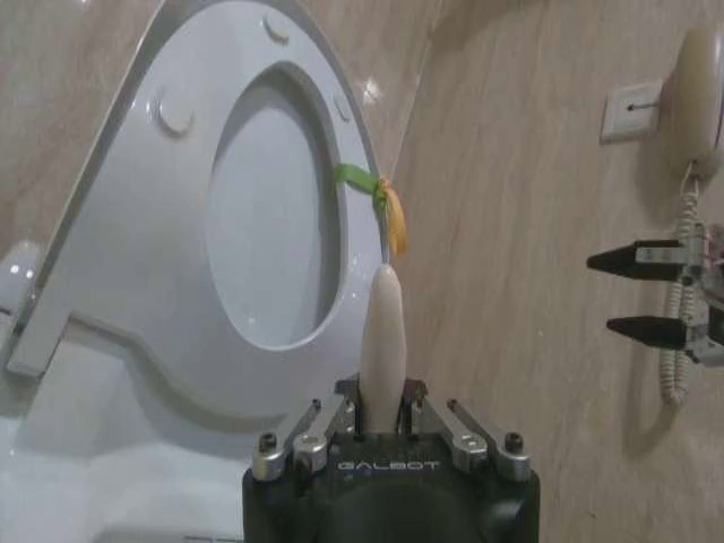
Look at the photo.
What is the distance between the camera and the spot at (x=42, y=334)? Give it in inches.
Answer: 11.8 inches
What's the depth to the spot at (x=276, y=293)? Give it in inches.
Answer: 20.1 inches
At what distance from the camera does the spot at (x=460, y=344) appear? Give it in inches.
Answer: 31.9 inches
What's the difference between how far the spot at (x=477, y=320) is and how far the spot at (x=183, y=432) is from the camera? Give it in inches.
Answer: 16.0 inches
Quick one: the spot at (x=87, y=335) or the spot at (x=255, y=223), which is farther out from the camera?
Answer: the spot at (x=255, y=223)
